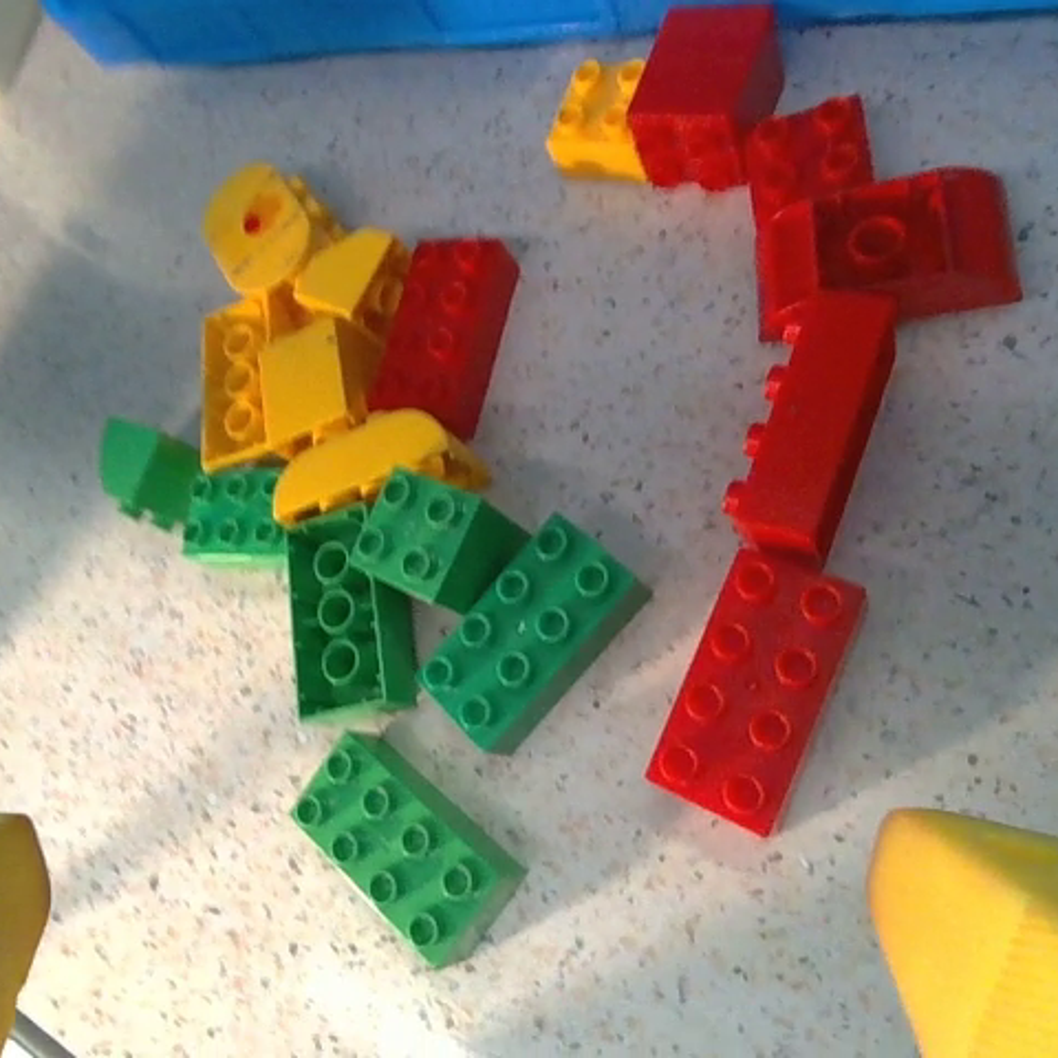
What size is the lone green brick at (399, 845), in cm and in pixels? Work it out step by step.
True size ≈ 6.5 cm
Edge pixels: (317, 771), (489, 926)
Size in pixels = sqrt((489 - 317)^2 + (926 - 771)^2) = 232 px
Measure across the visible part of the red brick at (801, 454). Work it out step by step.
True size ≈ 6.5 cm
Edge pixels: (769, 548), (857, 294)
Size in pixels = sqrt((857 - 769)^2 + (548 - 294)^2) = 269 px
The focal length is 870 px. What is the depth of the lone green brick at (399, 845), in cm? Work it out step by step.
Depth = focal length * true size / size in pixels = 870 * 6.5 / 232 = 24.4 cm
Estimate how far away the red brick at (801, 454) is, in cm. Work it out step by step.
Depth = focal length * true size / size in pixels = 870 * 6.5 / 269 = 21.0 cm
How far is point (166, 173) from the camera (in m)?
0.40
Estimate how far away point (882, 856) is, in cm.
9.2
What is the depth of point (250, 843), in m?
0.28
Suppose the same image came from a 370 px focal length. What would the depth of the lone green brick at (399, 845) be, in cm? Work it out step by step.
Depth = focal length * true size / size in pixels = 370 * 6.5 / 232 = 10.4 cm
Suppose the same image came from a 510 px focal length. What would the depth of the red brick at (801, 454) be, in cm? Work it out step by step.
Depth = focal length * true size / size in pixels = 510 * 6.5 / 269 = 12.3 cm
